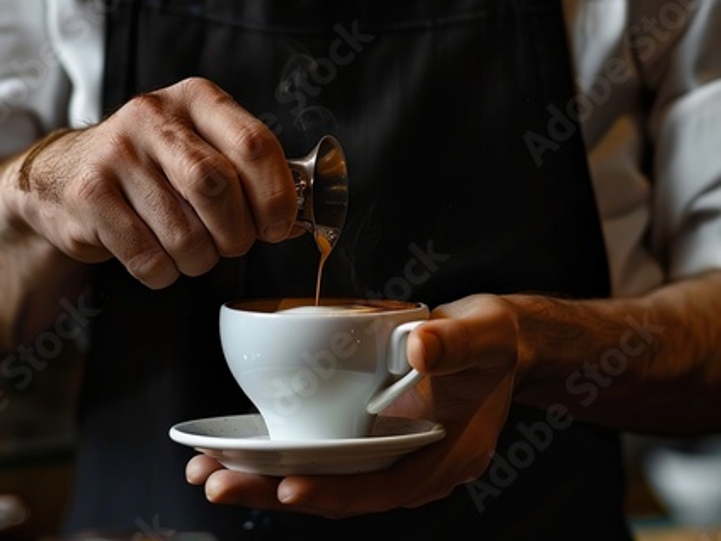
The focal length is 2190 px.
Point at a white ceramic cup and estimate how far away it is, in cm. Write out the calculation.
Position in the image: (320, 361)
Edge pixels: (225, 358), (419, 375)
Apparent size = √((419 − 225)² + (375 − 358)²) = 195 px
Real size ≈ 9.9 cm
Depth = focal length × real size / apparent size = 2190 × 9.9 / 195 = 111.2 cm
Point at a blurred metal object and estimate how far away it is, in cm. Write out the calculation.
Position in the image: (322, 189)
Edge pixels: (322, 138), (332, 245)
Apparent size = √((332 − 322)² + (245 − 138)²) = 107 px
Real size ≈ 5.4 cm
Depth = focal length × real size / apparent size = 2190 × 5.4 / 107 = 110.5 cm
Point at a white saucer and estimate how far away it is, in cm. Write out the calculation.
Position in the image: (305, 455)
Edge pixels: (169, 434), (441, 438)
Apparent size = √((441 − 169)² + (438 − 434)²) = 272 px
Real size ≈ 13.4 cm
Depth = focal length × real size / apparent size = 2190 × 13.4 / 272 = 107.9 cm
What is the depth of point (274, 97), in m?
1.186
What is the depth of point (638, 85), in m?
1.518
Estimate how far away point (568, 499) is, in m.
1.328
